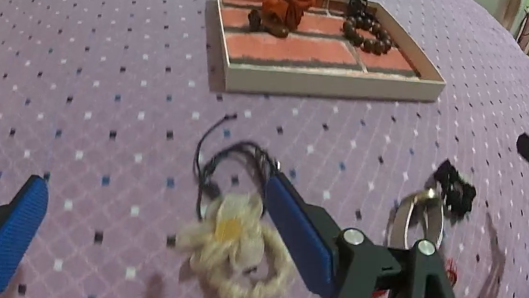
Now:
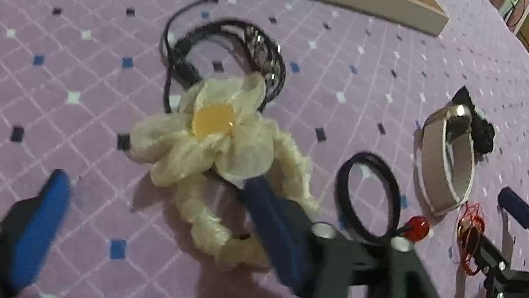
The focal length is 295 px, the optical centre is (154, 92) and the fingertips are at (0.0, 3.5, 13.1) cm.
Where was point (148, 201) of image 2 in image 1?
[188, 276]
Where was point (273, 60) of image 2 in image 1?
[274, 175]
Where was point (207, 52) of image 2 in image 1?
[227, 168]
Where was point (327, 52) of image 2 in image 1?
[322, 154]
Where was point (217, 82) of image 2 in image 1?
[232, 199]
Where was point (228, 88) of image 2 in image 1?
[239, 205]
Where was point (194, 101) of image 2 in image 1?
[217, 212]
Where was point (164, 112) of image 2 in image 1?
[197, 220]
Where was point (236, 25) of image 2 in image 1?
[250, 145]
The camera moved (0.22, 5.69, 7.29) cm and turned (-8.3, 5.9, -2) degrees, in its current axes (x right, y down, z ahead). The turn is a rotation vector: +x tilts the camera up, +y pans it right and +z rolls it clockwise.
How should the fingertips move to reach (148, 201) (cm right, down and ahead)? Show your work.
Same point in image 1: (188, 276)
Lens distortion: too large to triangulate
Depth by eye ≈ 12.1 cm
Right of the camera ≈ -0.2 cm
Down from the camera ≈ 4.7 cm
From the fingertips = (right, down, depth) − fingertips = (-0.2, 4.7, 12.1) − (0.0, 3.5, 13.1) = (-0.2, 1.2, -1.0) cm
Between the fingers? yes
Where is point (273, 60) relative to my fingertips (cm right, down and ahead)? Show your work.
Same point in image 1: (274, 175)
Lens distortion: too large to triangulate
Depth by eye ≈ 16.1 cm
Right of the camera ≈ 6.9 cm
Down from the camera ≈ -1.8 cm
From the fingertips = (right, down, depth) − fingertips = (6.9, -1.8, 16.1) − (0.0, 3.5, 13.1) = (6.9, -5.3, 3.0) cm
Between the fingers? no
